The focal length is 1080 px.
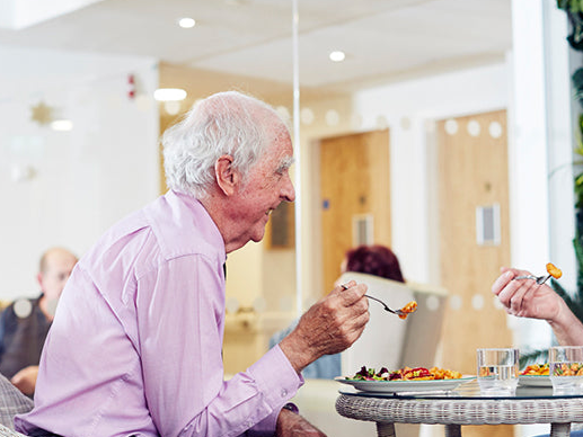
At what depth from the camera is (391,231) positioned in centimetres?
473

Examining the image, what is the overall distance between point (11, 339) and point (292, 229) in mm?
1239

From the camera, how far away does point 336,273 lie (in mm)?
4704

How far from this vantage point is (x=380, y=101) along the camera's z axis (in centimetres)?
471

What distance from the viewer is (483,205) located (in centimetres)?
479

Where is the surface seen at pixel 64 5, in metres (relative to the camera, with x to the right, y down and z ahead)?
(-0.93, -0.88, 4.55)

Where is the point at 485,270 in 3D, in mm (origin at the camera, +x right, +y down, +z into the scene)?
(872, 236, 4806)

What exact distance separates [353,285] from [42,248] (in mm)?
2802

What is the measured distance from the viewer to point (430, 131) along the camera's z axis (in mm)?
4742

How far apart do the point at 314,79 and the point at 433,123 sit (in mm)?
561

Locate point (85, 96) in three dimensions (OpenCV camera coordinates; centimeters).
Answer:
(-86, -51, 459)

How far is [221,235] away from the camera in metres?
2.07

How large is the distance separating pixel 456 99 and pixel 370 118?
392 millimetres

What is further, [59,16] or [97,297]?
[59,16]

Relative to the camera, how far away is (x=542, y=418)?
5.78ft

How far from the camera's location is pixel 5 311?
14.6ft

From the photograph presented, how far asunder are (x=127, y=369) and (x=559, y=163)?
2855 mm

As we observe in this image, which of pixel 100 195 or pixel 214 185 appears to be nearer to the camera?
pixel 214 185

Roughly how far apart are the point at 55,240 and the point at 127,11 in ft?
3.29

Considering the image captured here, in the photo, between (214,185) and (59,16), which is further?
(59,16)

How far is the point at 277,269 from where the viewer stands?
4703 millimetres
